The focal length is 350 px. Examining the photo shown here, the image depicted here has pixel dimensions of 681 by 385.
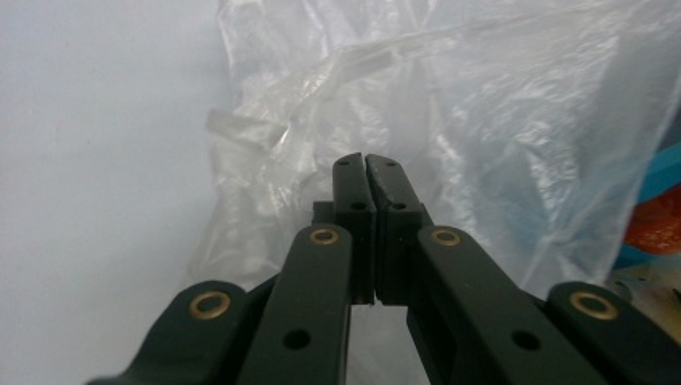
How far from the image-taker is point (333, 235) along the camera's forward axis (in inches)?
3.08

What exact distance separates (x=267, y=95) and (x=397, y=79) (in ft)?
0.19

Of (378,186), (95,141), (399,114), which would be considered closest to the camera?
(378,186)

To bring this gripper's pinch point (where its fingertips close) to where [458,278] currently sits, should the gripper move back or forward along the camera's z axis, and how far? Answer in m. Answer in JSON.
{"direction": "back", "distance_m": 0.048}

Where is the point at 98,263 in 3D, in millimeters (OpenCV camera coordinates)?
(-72, 21, 103)

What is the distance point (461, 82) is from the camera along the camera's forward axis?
0.16 m

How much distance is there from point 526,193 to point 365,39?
0.312 feet

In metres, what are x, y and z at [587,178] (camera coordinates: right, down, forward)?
(0.106, -0.006, 0.149)

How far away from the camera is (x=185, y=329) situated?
0.05m

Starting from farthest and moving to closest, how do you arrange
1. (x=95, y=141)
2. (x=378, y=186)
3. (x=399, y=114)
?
(x=399, y=114)
(x=95, y=141)
(x=378, y=186)

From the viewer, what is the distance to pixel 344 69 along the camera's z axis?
14.4 cm

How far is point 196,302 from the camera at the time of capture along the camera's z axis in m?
0.06

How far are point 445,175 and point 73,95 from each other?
14.2 cm

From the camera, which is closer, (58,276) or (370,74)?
(58,276)

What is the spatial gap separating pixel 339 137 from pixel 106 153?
0.264ft

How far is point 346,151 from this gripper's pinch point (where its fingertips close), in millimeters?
27

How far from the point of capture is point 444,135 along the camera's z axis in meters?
0.15

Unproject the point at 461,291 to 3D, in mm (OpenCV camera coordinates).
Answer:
(21, 17, 60)

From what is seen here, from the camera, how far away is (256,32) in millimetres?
147

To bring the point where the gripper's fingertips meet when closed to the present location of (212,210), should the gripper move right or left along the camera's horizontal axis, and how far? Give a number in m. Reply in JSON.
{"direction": "left", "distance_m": 0.049}

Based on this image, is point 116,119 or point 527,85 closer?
point 116,119

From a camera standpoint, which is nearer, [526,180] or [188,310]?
[188,310]

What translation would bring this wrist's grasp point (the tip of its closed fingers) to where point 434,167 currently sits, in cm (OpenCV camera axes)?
(2.9, -1.2, 3.2)

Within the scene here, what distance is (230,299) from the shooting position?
0.06m

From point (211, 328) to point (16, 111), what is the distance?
11.7 cm

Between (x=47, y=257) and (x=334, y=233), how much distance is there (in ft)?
0.29

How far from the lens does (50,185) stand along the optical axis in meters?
0.11
